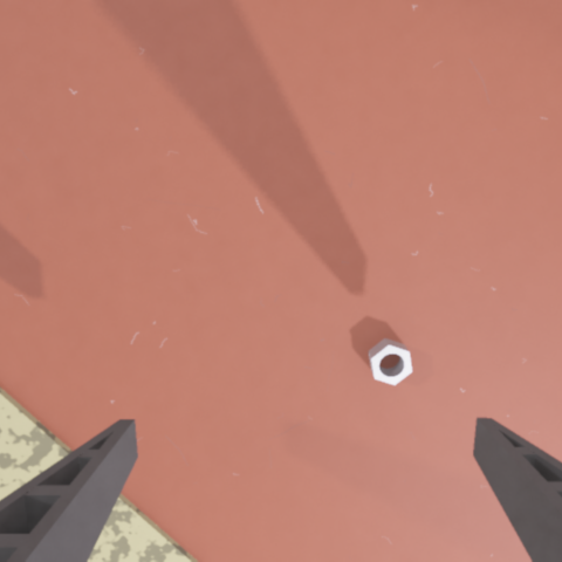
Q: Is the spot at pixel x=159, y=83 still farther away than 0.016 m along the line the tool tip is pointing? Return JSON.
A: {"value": true}
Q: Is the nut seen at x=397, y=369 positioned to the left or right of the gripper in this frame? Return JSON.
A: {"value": "right"}
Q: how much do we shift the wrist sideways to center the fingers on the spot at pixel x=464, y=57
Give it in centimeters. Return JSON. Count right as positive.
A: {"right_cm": 4.8}
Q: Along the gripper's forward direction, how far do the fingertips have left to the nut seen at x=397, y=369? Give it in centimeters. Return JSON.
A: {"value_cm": 2.9}
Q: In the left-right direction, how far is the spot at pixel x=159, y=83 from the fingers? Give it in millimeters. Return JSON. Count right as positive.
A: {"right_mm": -43}
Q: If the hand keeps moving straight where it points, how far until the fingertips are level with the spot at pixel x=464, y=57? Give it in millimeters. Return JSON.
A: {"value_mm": 30}
